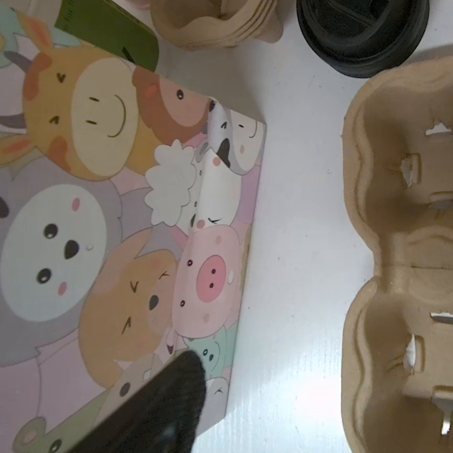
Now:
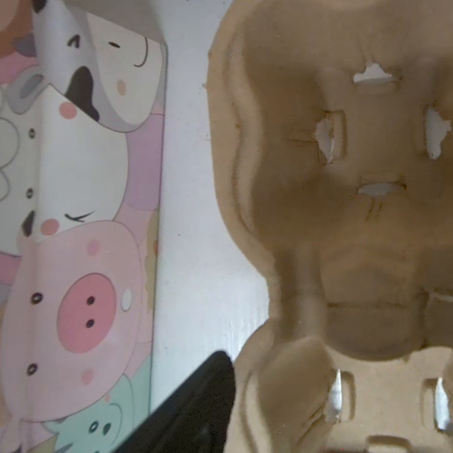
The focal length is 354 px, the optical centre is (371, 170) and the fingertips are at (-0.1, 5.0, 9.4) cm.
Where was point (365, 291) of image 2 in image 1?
[435, 261]
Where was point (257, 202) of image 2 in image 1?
[368, 205]
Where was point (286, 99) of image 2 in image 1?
[385, 145]
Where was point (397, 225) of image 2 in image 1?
out of view
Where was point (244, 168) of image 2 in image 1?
[362, 183]
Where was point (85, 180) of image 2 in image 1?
[220, 200]
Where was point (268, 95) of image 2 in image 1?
[375, 142]
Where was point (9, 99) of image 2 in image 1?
[195, 155]
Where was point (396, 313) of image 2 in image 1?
out of view
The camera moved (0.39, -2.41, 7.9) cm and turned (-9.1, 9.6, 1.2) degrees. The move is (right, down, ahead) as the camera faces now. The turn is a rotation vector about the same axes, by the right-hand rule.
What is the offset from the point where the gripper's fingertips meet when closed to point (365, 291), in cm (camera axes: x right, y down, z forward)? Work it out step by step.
Same point in image 1: (435, 261)
Lens distortion: small
With the camera's turn undone = (435, 261) rotated by (9.1, -9.6, -1.2) degrees = (375, 201)
Disparity in y = 201 − 291 = -90 px
Pixels from centre = 201 − 170 = 31 px
Depth = (focal length × move down − pixels from centre × move ahead) / disparity = (354 × (-2.41) − 31 × 7.9) / (-90) = (-853.14 − 244.9) / (-90) = -1098.04 / (-90) = 12.2 cm
Right of the camera ≈ -0.2 cm
Down from the camera ≈ 3.9 cm
From the fingertips = (right, down, depth) − fingertips = (-0.2, 3.9, 12.2) − (-0.1, 5.0, 9.4) = (-0.1, -1.1, 2.8) cm
Is that point where the fingertips would close? no
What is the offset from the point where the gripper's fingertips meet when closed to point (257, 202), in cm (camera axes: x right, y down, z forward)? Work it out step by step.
Same point in image 1: (368, 205)
Lens distortion: small
With the camera's turn undone = (368, 205) rotated by (9.1, -9.6, -1.2) degrees = (308, 149)
Disparity in y = 149 − 202 = -53 px
Pixels from centre = 149 − 170 = -21 px
Depth = (focal length × move down − pixels from centre × move ahead) / disparity = (354 × (-2.41) − (-21) × 7.9) / (-53) = (-853.14 − (-165.9)) / (-53) = -687.24 / (-53) = 13.0 cm
Right of the camera = (x − centre x) × depth / focal length = (257 − 371) × 13.0 / 354 = -4.2 cm
Down from the camera = (y − centre y) × depth / focal length = (202 − 170) × 13.0 / 354 = 1.2 cm
From the fingertips = (right, down, depth) − fingertips = (-4.2, 1.2, 13.0) − (-0.1, 5.0, 9.4) = (-4.1, -3.8, 3.6) cm
Is that point where the fingertips would close? no
